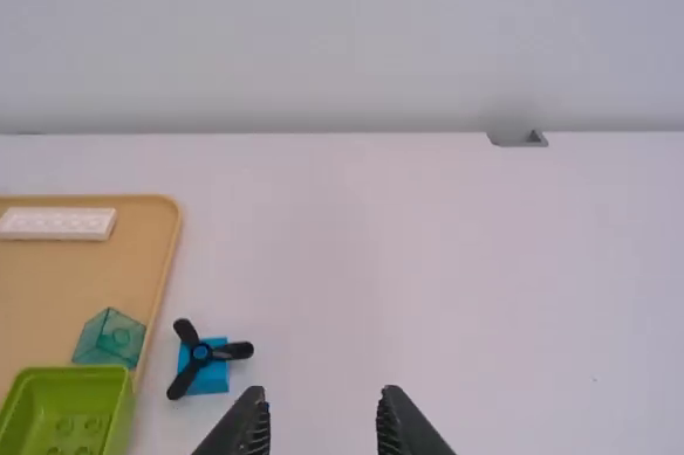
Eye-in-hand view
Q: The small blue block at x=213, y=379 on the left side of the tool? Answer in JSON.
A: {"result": true}
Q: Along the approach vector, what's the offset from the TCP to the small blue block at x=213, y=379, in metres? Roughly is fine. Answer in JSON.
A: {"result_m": 0.15}
